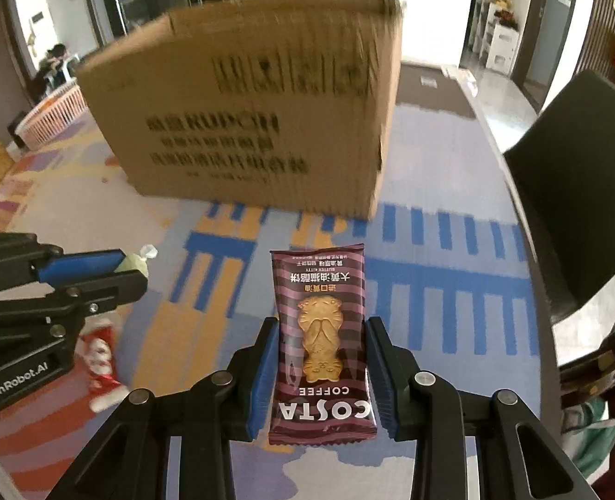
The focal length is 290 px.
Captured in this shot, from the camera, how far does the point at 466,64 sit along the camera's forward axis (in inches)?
89.30

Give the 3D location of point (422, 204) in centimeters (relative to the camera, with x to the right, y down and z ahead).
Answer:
(9.5, -3.8, 22.1)

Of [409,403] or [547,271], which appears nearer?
[409,403]

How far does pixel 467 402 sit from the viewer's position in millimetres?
64

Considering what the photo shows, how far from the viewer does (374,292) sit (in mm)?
183

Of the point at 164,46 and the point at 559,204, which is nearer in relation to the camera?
the point at 164,46

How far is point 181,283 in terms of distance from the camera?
0.644 ft

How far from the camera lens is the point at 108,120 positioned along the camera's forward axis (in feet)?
0.547

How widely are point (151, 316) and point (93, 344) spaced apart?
5.2 centimetres

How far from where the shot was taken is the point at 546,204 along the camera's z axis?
0.441 metres

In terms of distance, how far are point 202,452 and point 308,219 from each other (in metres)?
0.187

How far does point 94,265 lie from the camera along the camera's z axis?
0.129 meters

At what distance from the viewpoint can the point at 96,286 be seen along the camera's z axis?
0.107 metres

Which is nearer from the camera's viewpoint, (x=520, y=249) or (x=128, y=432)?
(x=128, y=432)

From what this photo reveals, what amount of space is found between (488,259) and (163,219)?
0.903 feet

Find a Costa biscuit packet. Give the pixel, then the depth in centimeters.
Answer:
(322,346), 10.8 centimeters

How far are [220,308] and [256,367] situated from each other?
112mm

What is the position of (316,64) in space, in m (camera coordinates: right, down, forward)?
(0.003, -0.087, 0.113)
